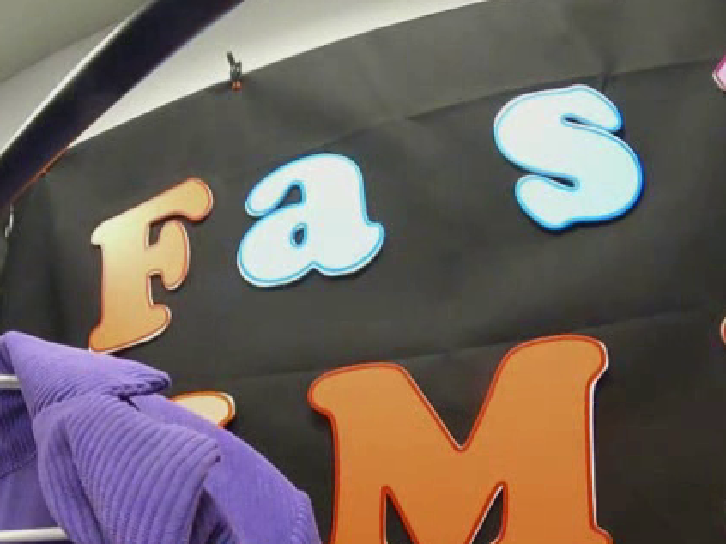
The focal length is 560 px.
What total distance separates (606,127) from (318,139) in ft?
1.578

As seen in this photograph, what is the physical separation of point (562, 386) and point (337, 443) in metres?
0.299

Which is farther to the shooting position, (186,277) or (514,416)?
(186,277)

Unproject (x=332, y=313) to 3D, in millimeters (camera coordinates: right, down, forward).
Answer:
(-43, 65, 773)

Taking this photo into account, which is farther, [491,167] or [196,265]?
[196,265]

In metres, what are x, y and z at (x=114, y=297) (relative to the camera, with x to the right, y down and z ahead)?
(-0.472, 0.053, 0.974)

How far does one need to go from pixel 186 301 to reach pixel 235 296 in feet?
0.346

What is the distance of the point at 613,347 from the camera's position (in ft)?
2.003

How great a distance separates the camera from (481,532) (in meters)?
0.580

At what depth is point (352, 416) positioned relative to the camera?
0.696 m

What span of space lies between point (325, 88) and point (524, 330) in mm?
612

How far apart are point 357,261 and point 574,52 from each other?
54.2 centimetres

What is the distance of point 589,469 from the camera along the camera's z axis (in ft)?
1.853

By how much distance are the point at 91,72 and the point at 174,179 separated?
970 millimetres

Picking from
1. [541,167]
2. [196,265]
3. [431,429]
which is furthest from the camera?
[196,265]

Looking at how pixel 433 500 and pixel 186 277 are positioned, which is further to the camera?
pixel 186 277

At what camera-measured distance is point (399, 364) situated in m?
0.703

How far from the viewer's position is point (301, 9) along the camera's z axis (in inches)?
71.29

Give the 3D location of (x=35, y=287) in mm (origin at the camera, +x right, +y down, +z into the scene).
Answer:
(-736, 31, 1090)

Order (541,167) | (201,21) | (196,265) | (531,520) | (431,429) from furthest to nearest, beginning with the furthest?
(196,265), (541,167), (431,429), (531,520), (201,21)

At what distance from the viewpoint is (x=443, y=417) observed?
2.139 feet

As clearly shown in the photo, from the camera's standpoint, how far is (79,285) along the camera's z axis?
1032mm

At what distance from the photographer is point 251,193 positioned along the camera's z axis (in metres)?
0.935
